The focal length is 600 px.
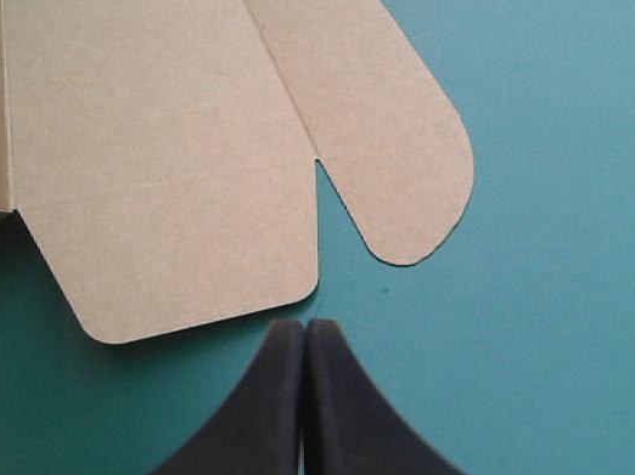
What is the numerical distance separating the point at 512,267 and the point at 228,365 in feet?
0.537

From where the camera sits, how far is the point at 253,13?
0.454 metres

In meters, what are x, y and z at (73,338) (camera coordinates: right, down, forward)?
(-0.131, 0.054, 0.323)

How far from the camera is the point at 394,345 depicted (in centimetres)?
31.6

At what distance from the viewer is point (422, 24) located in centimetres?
46.1

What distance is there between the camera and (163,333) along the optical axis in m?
0.310

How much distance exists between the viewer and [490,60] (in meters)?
0.435

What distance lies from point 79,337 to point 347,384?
267 millimetres

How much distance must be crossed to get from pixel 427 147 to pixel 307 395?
0.310 m

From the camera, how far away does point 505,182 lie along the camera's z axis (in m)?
0.373

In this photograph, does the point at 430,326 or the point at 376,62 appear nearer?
the point at 430,326

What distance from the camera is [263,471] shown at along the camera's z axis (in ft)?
0.232

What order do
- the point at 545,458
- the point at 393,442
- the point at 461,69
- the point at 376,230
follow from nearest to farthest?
the point at 393,442 → the point at 545,458 → the point at 376,230 → the point at 461,69

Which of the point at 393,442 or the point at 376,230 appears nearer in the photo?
the point at 393,442

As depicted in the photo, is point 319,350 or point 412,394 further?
point 412,394

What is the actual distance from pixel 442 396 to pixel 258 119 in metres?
0.210

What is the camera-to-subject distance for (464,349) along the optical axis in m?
0.313

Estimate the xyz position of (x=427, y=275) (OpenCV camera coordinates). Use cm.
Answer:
(6.1, 2.1, 33.8)

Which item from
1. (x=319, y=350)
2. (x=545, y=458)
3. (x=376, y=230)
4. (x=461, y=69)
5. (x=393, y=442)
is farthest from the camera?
(x=461, y=69)

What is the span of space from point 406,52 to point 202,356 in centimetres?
26.6

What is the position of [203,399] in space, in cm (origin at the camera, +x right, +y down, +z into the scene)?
(-5.7, 8.0, 30.3)

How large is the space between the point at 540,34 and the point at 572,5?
0.046 meters

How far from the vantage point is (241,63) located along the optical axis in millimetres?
425
